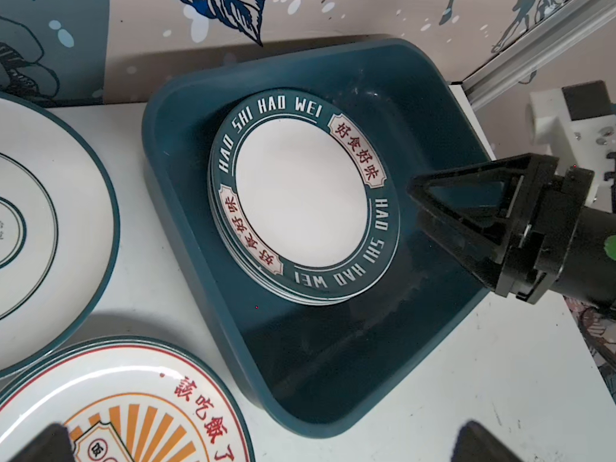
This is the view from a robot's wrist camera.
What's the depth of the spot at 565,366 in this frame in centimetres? 53.9 cm.
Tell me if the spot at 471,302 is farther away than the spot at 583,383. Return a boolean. False
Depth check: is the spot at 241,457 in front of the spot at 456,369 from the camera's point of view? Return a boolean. True
